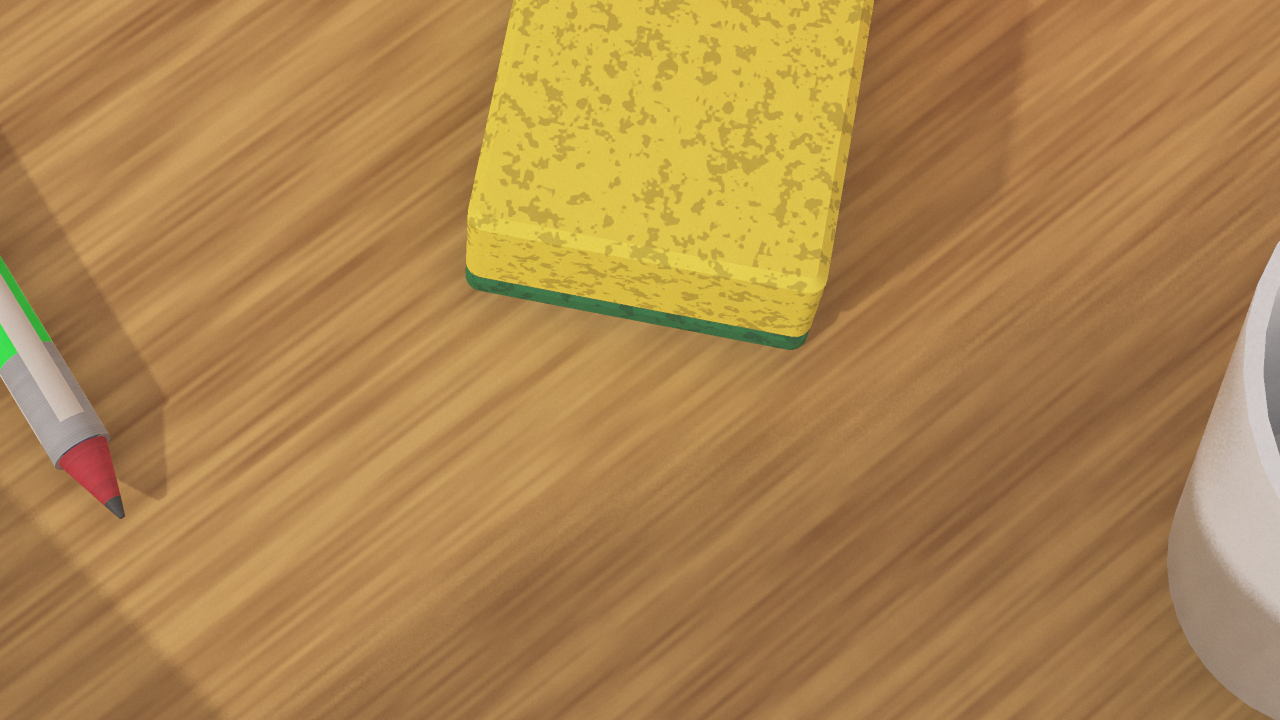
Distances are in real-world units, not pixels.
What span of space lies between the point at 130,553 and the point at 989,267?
0.543 feet

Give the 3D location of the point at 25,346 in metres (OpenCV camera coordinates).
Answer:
(-0.108, -0.002, 0.520)

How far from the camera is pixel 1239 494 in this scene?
0.453 m

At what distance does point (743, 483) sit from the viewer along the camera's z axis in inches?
20.95

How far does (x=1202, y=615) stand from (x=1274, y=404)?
0.136 ft

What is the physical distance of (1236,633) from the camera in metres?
0.494

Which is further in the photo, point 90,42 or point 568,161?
point 90,42

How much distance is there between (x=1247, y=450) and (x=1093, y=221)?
12.0 centimetres

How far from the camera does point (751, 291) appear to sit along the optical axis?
51.7 centimetres

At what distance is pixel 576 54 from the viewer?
1.716ft

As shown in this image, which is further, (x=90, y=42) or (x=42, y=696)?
(x=90, y=42)

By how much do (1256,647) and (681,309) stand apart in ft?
0.386

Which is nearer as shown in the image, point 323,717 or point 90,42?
point 323,717

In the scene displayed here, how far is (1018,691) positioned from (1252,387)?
0.104m

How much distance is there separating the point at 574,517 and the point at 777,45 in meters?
0.092

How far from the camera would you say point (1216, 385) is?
0.545 metres

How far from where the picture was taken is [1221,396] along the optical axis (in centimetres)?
46.6

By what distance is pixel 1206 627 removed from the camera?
51.0cm

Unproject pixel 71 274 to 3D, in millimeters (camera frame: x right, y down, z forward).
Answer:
(-103, -16, 537)

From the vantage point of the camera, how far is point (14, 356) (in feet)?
1.704

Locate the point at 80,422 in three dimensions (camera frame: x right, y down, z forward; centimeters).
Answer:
(-9.8, 1.1, 51.6)
